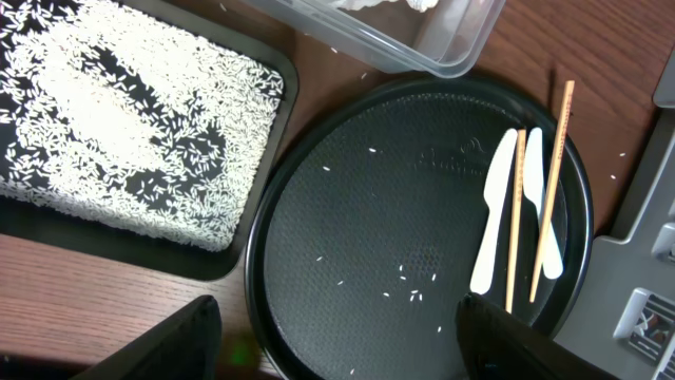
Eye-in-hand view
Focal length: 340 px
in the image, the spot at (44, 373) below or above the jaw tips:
below
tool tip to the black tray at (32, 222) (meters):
0.28
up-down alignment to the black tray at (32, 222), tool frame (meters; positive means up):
-0.06
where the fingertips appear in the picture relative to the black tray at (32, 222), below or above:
below
